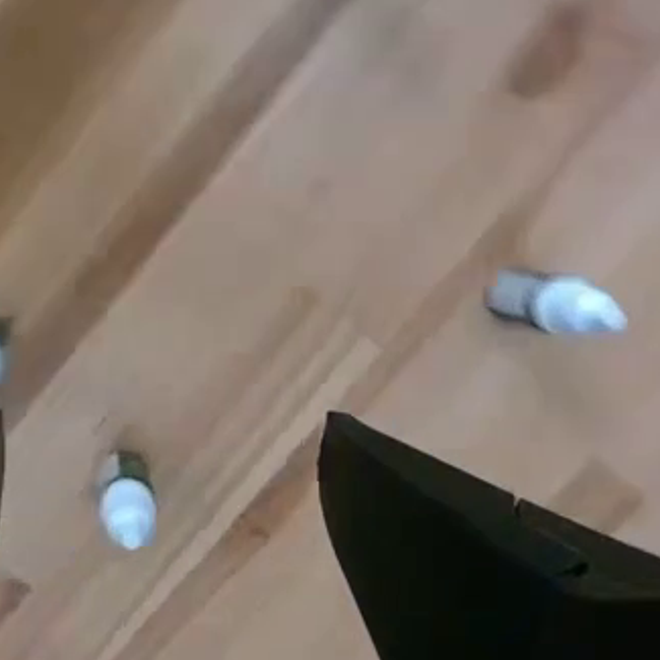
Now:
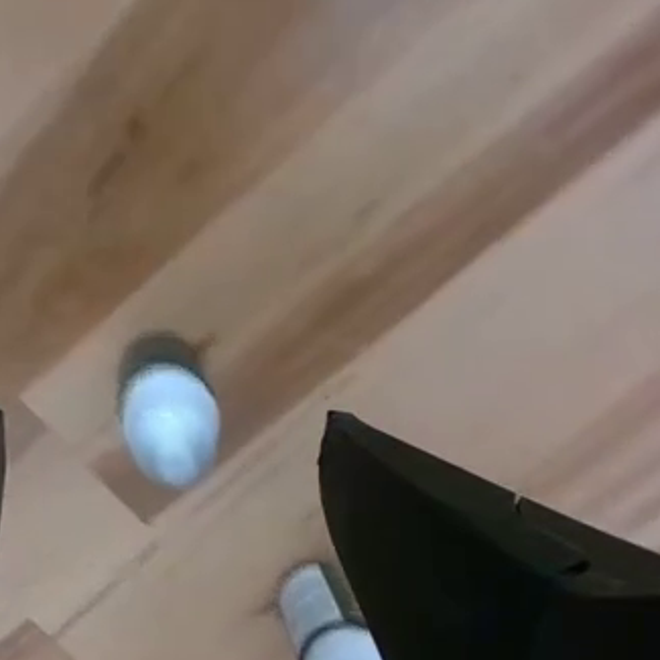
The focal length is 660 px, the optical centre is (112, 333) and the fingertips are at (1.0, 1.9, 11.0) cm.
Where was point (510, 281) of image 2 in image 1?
[193, 244]
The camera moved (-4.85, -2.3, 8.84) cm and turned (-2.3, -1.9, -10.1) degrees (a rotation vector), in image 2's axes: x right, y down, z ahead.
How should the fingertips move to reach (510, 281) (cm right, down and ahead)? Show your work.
Same point in image 1: (193, 244)
Lens distortion: small
Without the rotation = (193, 244) rotated by (2.3, 1.9, 10.1) degrees = (233, 234)
Shift in x = 233 - 510 = -277 px
Pixels from centre = 233 - 112 = 121 px
Depth = (focal length * move right - pixels from centre * move ahead) / shift = (660 * (-4.85) - 121 * 8.84) / (-277) = (-3201 - 1069.64) / (-277) = -4270.64 / (-277) = 15.4 cm
Right of the camera = (x - centre x) * depth / focal length = (510 - 112) * 15.4 / 660 = 9.3 cm
Down from the camera = (y - centre y) * depth / focal length = (281 - 333) * 15.4 / 660 = -1.2 cm
From the fingertips = (right, down, depth) - fingertips = (9.3, -1.2, 15.4) - (1.0, 1.9, 11.0) = (8.3, -3.1, 4.4) cm
Between the fingers? no
